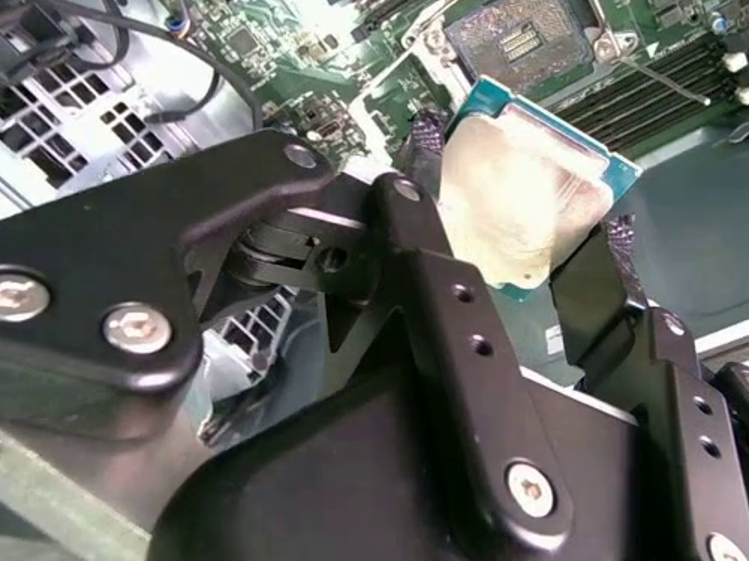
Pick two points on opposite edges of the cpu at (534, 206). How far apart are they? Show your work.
True size: about 4.2 cm
Edges: (442, 151), (584, 237)
Size in the image = sqrt((584 - 442)^2 + (237 - 151)^2) = 166 px
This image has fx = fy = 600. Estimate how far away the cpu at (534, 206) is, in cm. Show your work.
Depth = focal length * true size / size in the image = 600 * 4.2 / 166 = 15.2 cm
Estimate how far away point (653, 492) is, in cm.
7.9
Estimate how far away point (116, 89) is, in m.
0.33
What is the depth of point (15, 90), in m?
0.27
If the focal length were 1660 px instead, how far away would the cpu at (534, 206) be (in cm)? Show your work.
Depth = focal length * true size / size in the image = 1660 * 4.2 / 166 = 42.0 cm
